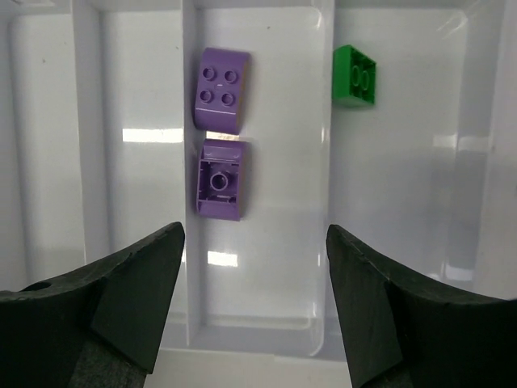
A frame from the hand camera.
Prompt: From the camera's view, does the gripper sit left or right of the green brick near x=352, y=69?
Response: Left.

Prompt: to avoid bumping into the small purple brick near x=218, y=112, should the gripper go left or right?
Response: Right.

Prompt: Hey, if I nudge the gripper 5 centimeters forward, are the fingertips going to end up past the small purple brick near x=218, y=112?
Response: No.

